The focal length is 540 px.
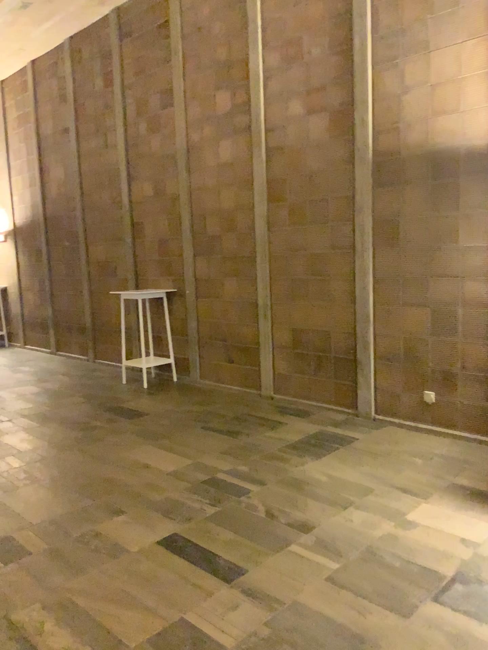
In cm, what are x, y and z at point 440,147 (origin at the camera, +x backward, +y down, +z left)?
(-425, -134, -155)

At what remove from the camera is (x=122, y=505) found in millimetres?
3398

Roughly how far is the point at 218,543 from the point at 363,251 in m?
2.91

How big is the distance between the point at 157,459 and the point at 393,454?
1.80m

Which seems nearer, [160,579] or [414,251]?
[160,579]

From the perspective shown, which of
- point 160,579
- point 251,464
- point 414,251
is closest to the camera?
point 160,579

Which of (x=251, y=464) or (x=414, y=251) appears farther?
(x=414, y=251)

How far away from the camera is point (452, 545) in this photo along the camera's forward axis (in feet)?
9.22

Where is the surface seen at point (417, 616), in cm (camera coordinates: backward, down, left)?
(-228, 127, -74)

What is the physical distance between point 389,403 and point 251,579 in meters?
2.64

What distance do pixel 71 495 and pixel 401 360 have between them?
9.46ft

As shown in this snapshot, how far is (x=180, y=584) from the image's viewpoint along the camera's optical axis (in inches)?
101

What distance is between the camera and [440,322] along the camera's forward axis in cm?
442

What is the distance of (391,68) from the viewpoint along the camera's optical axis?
4.46m

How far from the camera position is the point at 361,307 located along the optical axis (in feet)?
16.1

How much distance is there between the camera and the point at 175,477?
12.5ft

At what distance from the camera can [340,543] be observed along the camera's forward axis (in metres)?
2.87

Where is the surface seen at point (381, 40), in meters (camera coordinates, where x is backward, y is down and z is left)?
(-4.49, -2.31, -1.15)

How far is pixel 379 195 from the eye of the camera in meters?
4.69

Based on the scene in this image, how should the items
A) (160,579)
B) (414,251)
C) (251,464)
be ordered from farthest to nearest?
1. (414,251)
2. (251,464)
3. (160,579)

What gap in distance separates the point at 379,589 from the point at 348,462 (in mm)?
1522

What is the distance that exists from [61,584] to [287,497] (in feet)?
4.71
